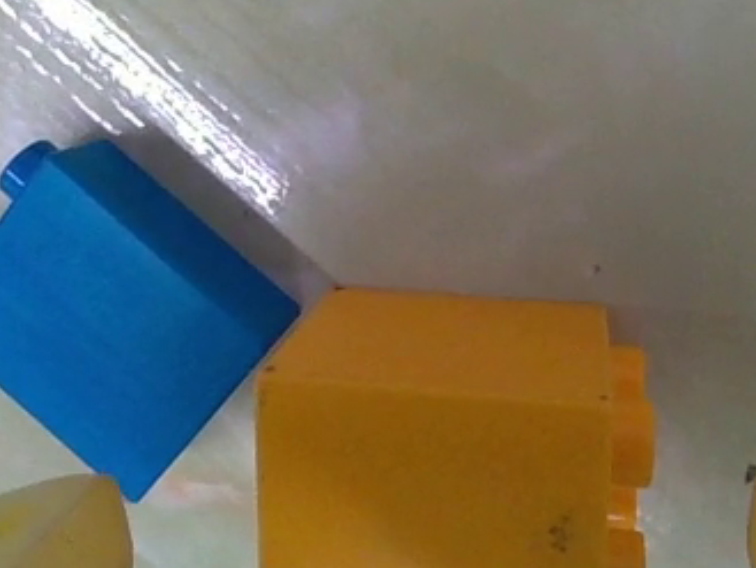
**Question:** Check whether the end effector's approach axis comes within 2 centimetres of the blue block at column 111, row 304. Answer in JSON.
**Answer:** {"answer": false}

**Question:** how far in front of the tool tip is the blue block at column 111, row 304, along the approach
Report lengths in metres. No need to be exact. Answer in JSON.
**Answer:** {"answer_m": 0.03}

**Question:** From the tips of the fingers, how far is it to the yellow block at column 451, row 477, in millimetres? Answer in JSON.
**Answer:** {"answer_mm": 3}

